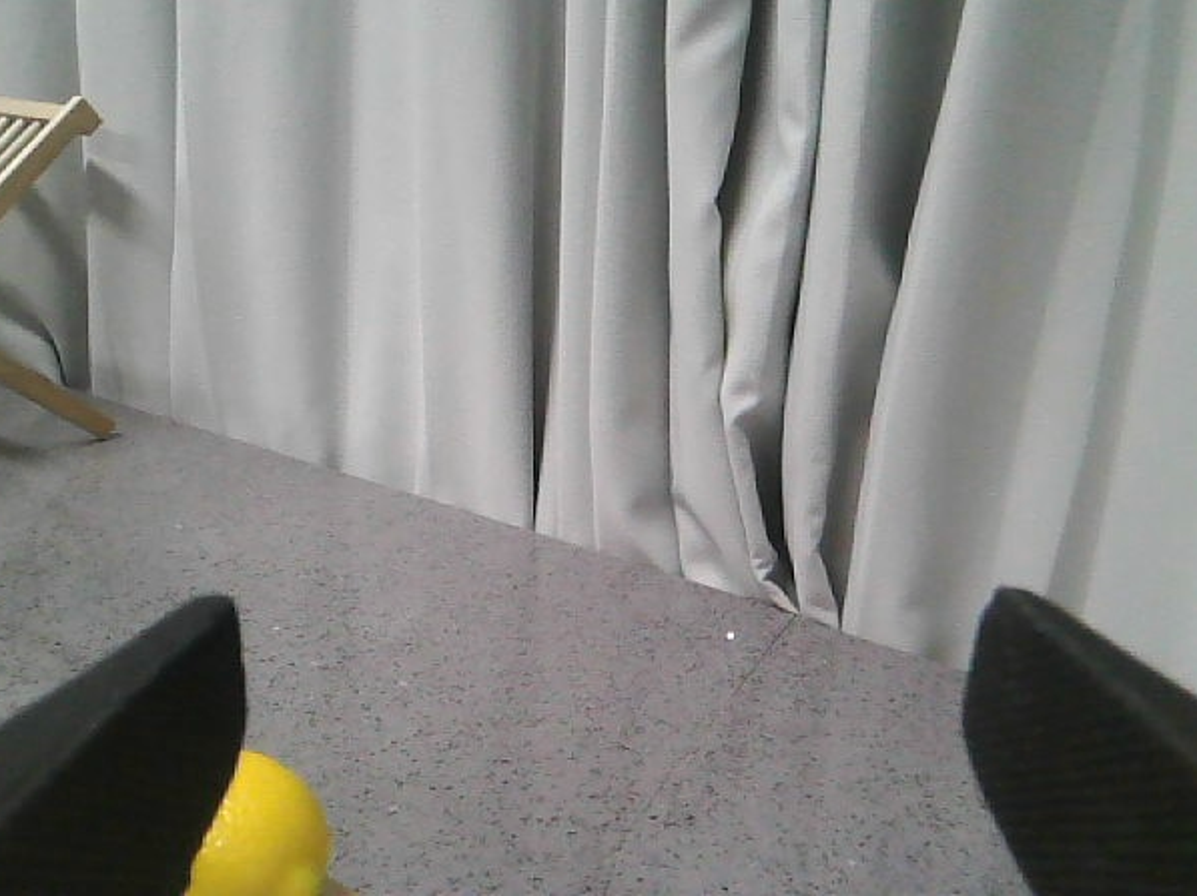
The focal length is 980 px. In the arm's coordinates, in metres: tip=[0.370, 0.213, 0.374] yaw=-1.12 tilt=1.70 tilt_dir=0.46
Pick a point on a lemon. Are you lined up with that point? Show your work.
Lemon: at (265, 846)
Spot straight below the gripper: below the picture
Error right in the picture ≈ -0.109 m
Error up in the picture ≈ 0.166 m
Picture right, in the arm's axes = (cos(yaw), sin(yaw)) = (cos(-1.12), sin(-1.12)) = (0.436, -0.900)
Picture up, in the arm's axes = (-sin(yaw), cos(yaw)) = (0.900, 0.436)
Move = error right × picture right + error up × picture up = -0.109 × (0.436, -0.900) + 0.166 × (0.900, 0.436) = (0.102, 0.170) m
Target = tip + move = (0.370, 0.213) + (0.102, 0.170) = (0.472, 0.383) m
Distance to move = √(0.102² + 0.170²) = 0.198 m
Lined up (within 0.02 m)? 0.198 ≥ 0.02, so no
